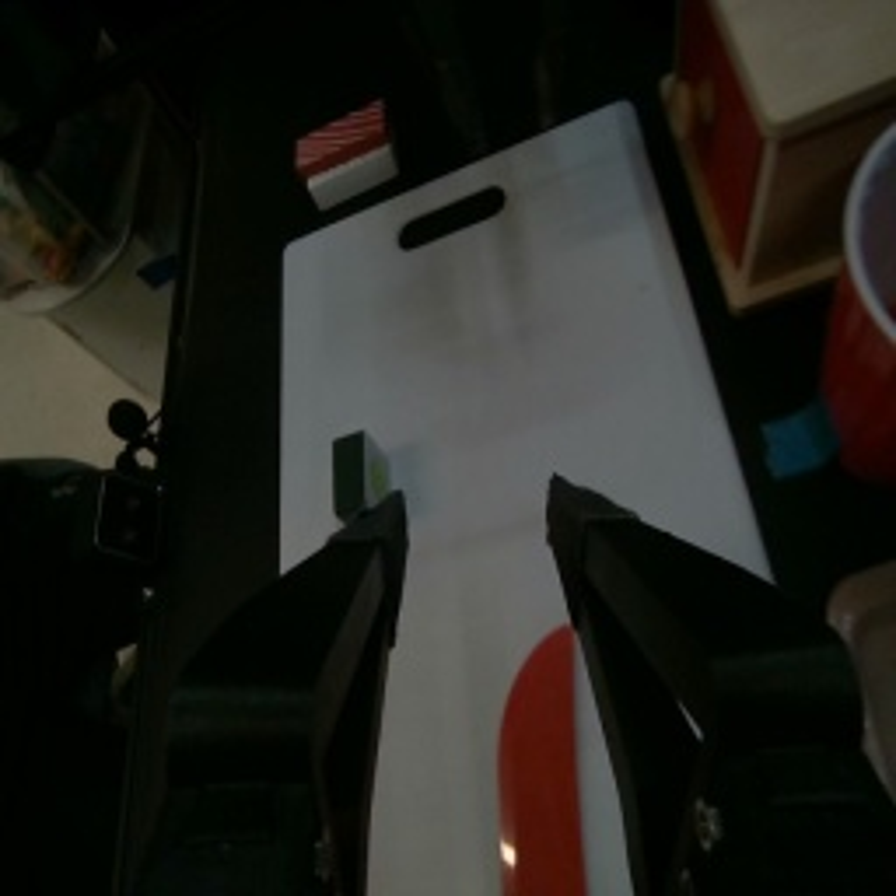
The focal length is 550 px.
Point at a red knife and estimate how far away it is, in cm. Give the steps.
Location: (561, 754)
Opposite edges: (497, 762), (574, 759)
Apparent size = sqrt((574 - 497)**2 + (762 - 759)**2) = 77 px
Physical size ~ 3.8 cm
Distance from the camera = focal length * physical size / apparent size = 550 * 3.8 / 77 = 27.1 cm
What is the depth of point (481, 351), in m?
0.36
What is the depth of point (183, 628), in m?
0.36
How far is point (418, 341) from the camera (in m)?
0.38
